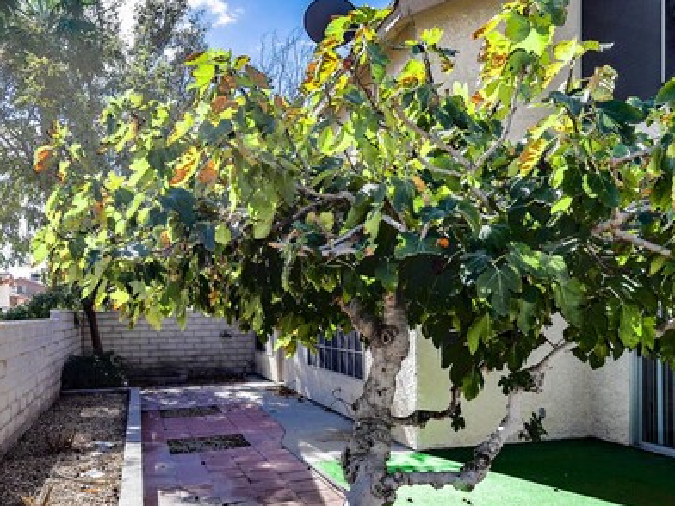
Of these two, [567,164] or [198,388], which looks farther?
[198,388]

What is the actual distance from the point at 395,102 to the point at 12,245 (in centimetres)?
1816

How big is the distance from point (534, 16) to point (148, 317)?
2981 mm

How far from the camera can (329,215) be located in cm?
352

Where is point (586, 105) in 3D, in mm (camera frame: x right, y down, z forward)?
(1146, -674, 2855)

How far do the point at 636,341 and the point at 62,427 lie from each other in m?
9.41

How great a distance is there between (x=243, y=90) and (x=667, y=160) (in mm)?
1857

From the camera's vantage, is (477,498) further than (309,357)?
No

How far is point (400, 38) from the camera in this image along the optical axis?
996 cm

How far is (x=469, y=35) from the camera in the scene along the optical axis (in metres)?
9.30

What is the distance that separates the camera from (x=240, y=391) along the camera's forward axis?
15.0 metres

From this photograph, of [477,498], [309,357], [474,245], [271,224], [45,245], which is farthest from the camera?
[309,357]

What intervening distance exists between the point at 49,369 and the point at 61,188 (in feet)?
30.3

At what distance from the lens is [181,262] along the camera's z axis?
12.0ft

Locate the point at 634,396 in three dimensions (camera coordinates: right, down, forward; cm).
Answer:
(432, 209, 874)

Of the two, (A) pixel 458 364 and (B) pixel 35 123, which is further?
(B) pixel 35 123

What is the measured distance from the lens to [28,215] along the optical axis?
18104mm

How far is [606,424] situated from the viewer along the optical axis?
9.08 m

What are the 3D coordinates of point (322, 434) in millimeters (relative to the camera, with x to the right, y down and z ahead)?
(-229, 2908, 9755)

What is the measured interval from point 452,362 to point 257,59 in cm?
1872

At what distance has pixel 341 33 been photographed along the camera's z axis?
9.83ft

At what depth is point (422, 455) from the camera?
323 inches

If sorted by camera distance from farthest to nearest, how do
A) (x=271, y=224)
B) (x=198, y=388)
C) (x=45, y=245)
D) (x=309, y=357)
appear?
(x=198, y=388) → (x=309, y=357) → (x=45, y=245) → (x=271, y=224)
